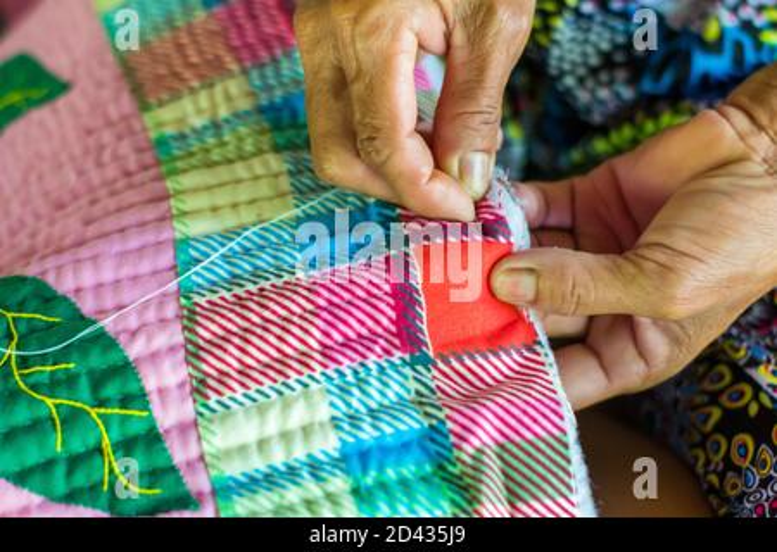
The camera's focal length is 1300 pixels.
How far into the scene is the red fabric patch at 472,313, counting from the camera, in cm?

45.9 cm

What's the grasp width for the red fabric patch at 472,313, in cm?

3.9 cm

